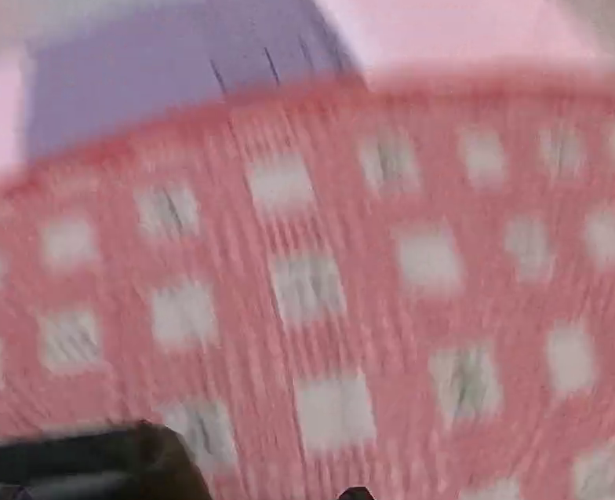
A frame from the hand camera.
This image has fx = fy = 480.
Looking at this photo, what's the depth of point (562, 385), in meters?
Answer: 0.266 meters.
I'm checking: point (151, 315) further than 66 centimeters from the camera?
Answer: No.
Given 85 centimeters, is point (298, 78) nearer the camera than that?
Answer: Yes.
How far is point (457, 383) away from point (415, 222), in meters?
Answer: 0.110 meters.
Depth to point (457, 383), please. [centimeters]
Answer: 26.7 centimeters.
